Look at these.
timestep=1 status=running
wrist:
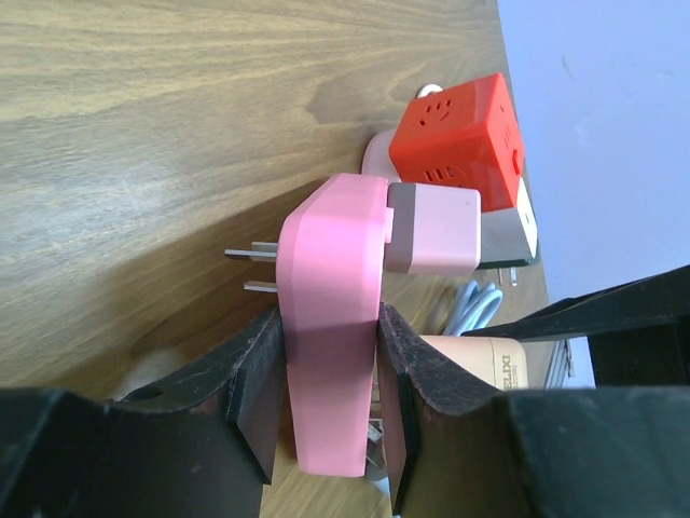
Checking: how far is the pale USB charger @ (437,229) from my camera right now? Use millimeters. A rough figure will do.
195 millimeters

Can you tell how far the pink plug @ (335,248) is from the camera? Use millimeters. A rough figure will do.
122 millimeters

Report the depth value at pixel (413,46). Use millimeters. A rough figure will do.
362 millimeters

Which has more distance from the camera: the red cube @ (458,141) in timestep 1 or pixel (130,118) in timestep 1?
The red cube @ (458,141) in timestep 1

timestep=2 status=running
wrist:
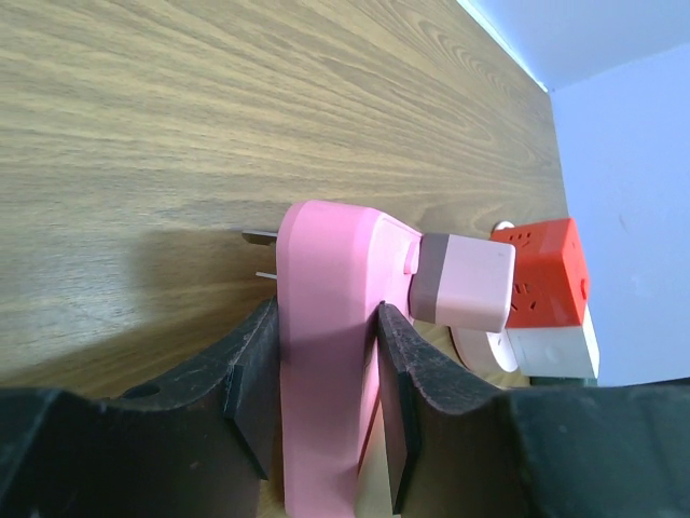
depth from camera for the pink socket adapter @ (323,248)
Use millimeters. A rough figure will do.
124 millimeters

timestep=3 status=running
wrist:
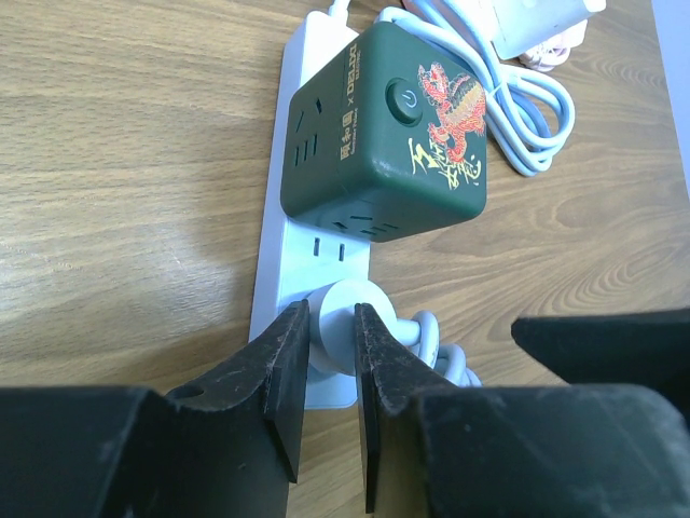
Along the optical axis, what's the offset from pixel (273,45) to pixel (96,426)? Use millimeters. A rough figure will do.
-170 millimeters

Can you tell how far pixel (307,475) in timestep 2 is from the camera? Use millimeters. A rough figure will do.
154 millimeters

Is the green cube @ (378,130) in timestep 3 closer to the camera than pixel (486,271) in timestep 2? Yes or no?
Yes

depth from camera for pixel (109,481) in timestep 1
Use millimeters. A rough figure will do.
45 millimeters

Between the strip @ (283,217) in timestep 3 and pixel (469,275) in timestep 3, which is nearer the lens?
The strip @ (283,217) in timestep 3

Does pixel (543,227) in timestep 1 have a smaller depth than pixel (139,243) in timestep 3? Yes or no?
No

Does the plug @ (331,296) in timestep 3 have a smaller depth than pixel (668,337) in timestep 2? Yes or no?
Yes

